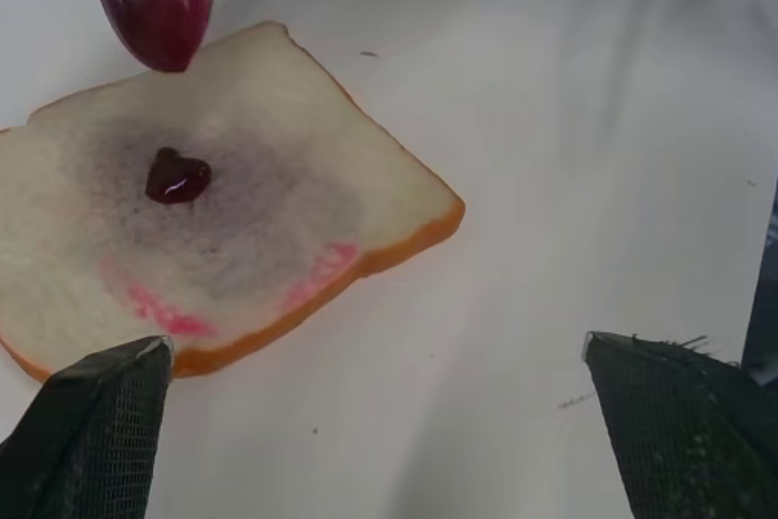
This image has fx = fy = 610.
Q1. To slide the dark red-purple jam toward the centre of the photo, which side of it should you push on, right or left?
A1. left

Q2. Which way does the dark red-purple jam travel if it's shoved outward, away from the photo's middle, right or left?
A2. left

